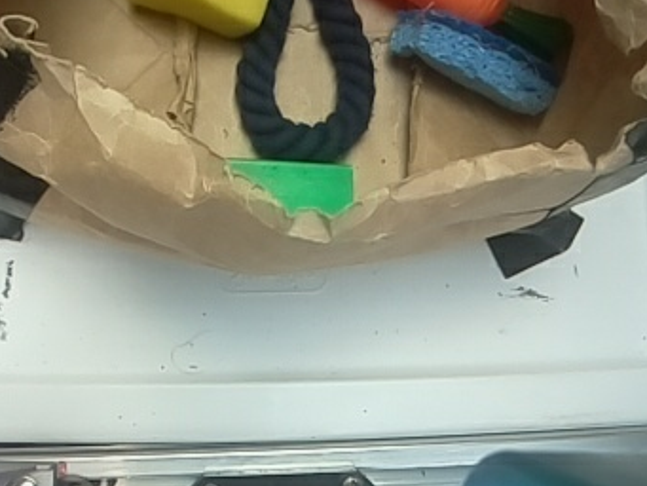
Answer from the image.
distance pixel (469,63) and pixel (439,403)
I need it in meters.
About 0.146m apart.

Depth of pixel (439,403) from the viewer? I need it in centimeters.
Somewhere near 28.6cm.

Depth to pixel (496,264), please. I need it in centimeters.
I'd say 30.0cm.

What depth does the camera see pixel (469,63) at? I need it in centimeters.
That's 28.0cm.

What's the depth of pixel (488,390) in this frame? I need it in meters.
Estimated at 0.291m.

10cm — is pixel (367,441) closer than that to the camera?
no

